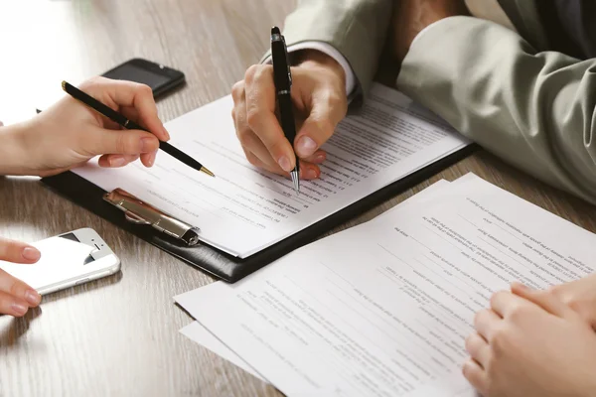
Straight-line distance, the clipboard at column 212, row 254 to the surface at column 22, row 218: 0.164 metres.
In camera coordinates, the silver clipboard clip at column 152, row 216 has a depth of 0.813 metres.
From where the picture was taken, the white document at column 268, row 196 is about 0.843 metres away.
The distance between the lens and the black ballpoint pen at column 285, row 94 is 0.851 metres.
